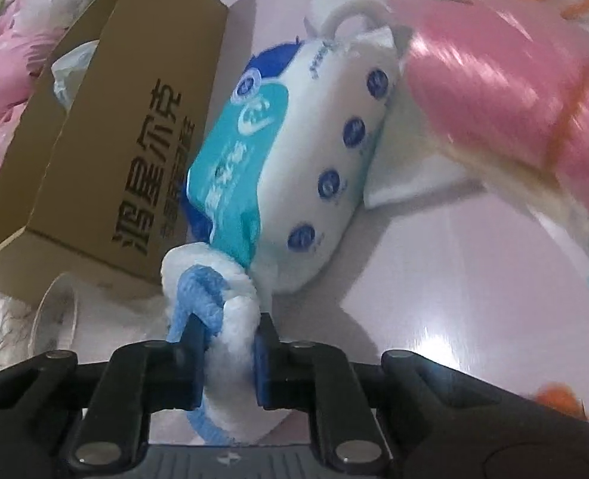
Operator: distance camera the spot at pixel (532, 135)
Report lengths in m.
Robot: Roughly 0.113m.
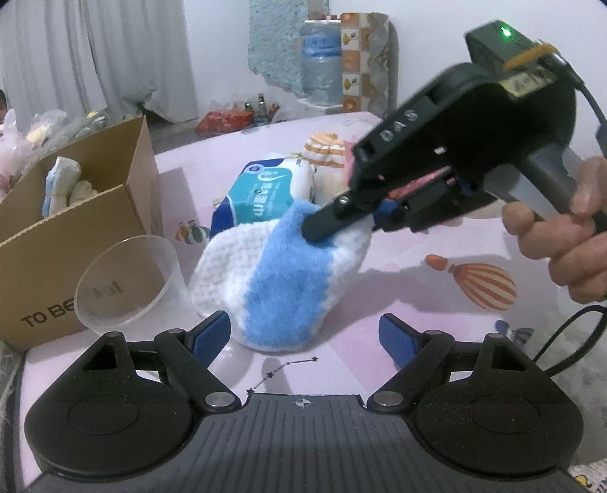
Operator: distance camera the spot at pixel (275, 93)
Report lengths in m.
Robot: Roughly 2.079m.
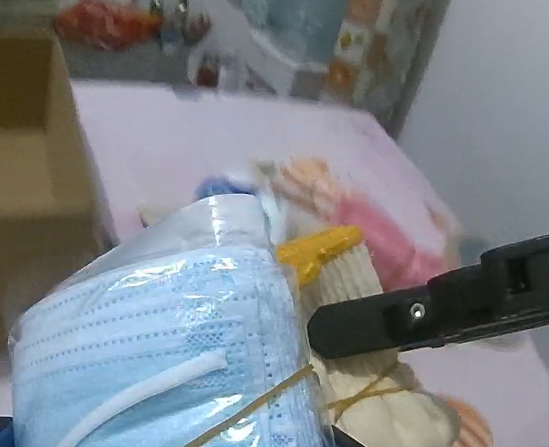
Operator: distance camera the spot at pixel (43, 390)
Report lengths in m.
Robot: Roughly 0.110m.
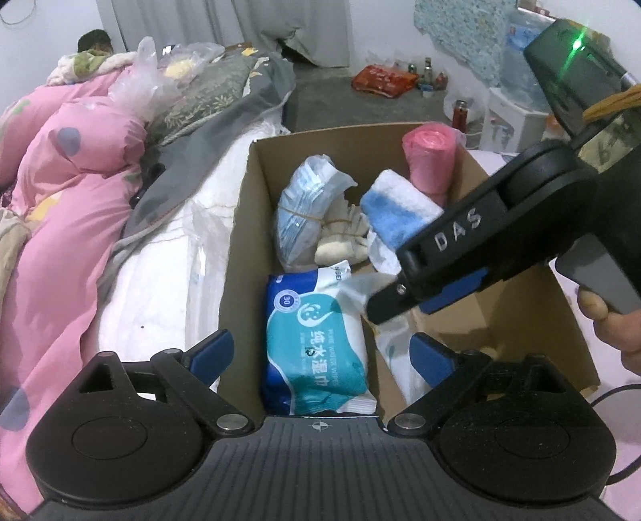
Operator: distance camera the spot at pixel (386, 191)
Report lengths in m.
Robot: Roughly 0.306m.
